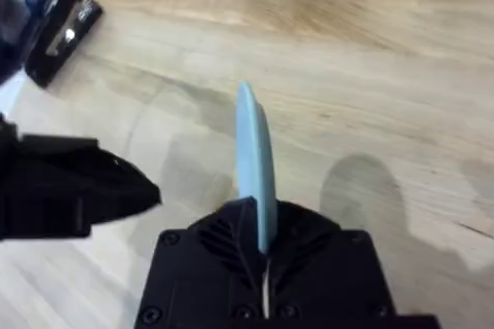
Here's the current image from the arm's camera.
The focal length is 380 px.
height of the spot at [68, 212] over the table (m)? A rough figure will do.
0.21 m
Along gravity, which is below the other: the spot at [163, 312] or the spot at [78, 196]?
the spot at [78, 196]
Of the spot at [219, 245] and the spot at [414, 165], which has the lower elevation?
the spot at [414, 165]
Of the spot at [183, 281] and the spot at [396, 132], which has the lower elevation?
the spot at [396, 132]
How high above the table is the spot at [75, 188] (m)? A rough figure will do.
0.21 m
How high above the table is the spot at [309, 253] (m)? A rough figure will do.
0.24 m
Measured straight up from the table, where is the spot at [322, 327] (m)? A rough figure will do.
0.26 m
